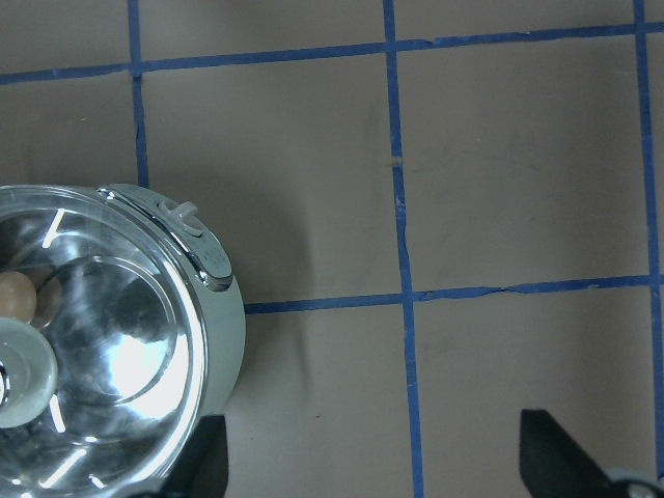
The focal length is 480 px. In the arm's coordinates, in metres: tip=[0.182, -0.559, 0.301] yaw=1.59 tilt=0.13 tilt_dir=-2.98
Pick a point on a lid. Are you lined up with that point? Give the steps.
Lid: pixel (114, 310)
Where the gripper would land: (354, 319)
Error right in the image ≈ -0.210 m
Error up in the image ≈ 0.016 m
Image right, in the arm's axes = (cos(yaw), sin(yaw)) = (cos(1.59), sin(1.59)) = (-0.019, 1.000)
Image up, in the arm's axes = (-sin(yaw), cos(yaw)) = (-1.000, -0.019)
Move = error right × image right + error up × image up = -0.210 × (-0.019, 1.000) + 0.016 × (-1.000, -0.019) = (-0.012, -0.210) m
Target = tip + move = (0.182, -0.559) + (-0.012, -0.210) = (0.170, -0.769) m
Length of the move = √((-0.012)² + (-0.210)²) = 0.210 m
Lined up (within 0.02 m)? 0.210 ≥ 0.02, so no
